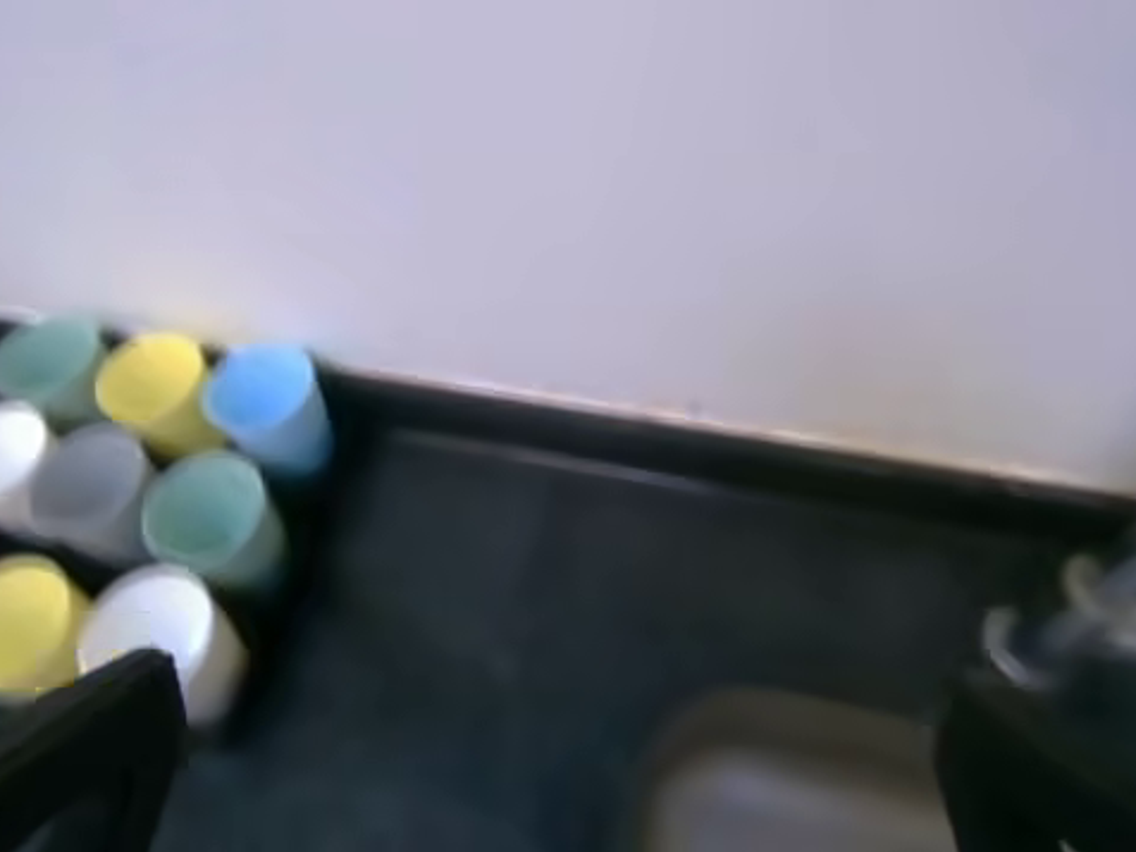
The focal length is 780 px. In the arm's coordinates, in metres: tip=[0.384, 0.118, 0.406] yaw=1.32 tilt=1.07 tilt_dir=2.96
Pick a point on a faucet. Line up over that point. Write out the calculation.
Faucet: pixel (1113, 619)
Where the gripper would land: below the image
Gap right in the image ≈ 0.252 m
Gap up in the image ≈ 0.124 m
Image right, in the arm's axes = (cos(yaw), sin(yaw)) = (cos(1.32), sin(1.32)) = (0.248, 0.969)
Image up, in the arm's axes = (-sin(yaw), cos(yaw)) = (-0.969, 0.248)
Move = gap right · image right + gap up · image up = 0.252 · (0.248, 0.969) + 0.124 · (-0.969, 0.248) = (-0.058, 0.275) m
Goal = tip + move = (0.384, 0.118) + (-0.058, 0.275) = (0.326, 0.393) m
Distance to move = √((-0.058)² + 0.275²) = 0.281 m
Lined up before moving (within 0.02 m)? 0.281 ≥ 0.02, so no
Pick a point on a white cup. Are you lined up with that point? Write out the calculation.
White cup: pixel (158, 612)
Where the gripper would land: below the image
Gap right in the image ≈ -0.272 m
Gap up in the image ≈ 0.126 m
Image right, in the arm's axes = (cos(yaw), sin(yaw)) = (cos(1.32), sin(1.32)) = (0.248, 0.969)
Image up, in the arm's axes = (-sin(yaw), cos(yaw)) = (-0.969, 0.248)
Move = gap right · image right + gap up · image up = -0.272 · (0.248, 0.969) + 0.126 · (-0.969, 0.248) = (-0.190, -0.232) m
Goal = tip + move = (0.384, 0.118) + (-0.190, -0.232) = (0.194, -0.114) m
Distance to move = √((-0.190)² + (-0.232)²) = 0.300 m
Lined up (within 0.02 m)? 0.300 ≥ 0.02, so no
